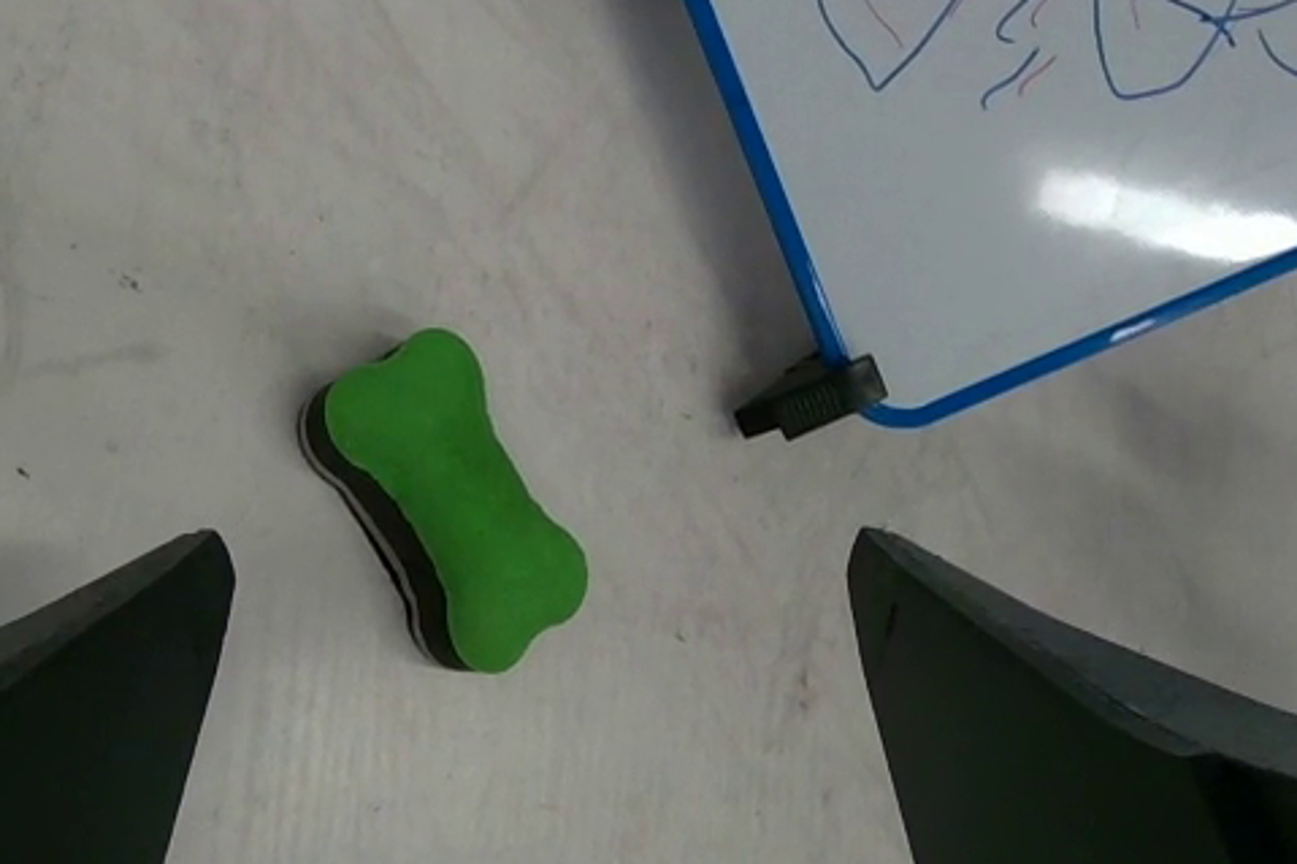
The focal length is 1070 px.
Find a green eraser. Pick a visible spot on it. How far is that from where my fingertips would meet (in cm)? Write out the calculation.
Where the fingertips would meet: pixel (536, 554), depth ≈ 14.9 cm
Green eraser: pixel (399, 434), depth ≈ 22.0 cm
Forward = object depth - fingertip depth = 22.0 - 14.9 = 7.1 cm
Right of the fingertips ≈ -2.9 cm
Down from the fingertips ≈ -1.6 cm
Total distance = √(forward² + right² + down²) = √(7.1² + (-2.9)² + (-1.6)²) = 7.8 cm
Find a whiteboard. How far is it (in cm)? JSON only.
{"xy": [1057, 28], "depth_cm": 28.7}
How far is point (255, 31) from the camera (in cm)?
23.4
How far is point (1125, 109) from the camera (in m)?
0.289
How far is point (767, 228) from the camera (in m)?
0.327
